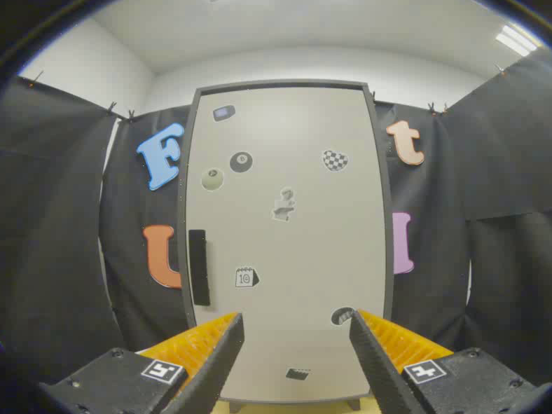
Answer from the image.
### At what distance from the camera does the point at (225, 63) appear? Report lengths in millimetres. Leave out the unit.
1439

### How far back from the lens is the point at (271, 173)? Report lengths in millimetres. Leave out the unit.
396

### How far into the scene is the point at (256, 283), counting from the camera? Report lengths in millimetres. Leave out the unit.
370

### So how far away from us is the point at (286, 300) in this picture? Report lengths in millimetres. Leave out the unit.
360

### Compute the depth of the point at (223, 278) in camera coordinates. Report lengths in millimetres. Leave out the unit.
377

### Would you say the point at (244, 136) sits under 300 mm away from the camera? (Y/N)
N.

### What's the range from the camera to the point at (369, 218)? Report lengths in millimetres. Leave out the unit.
361

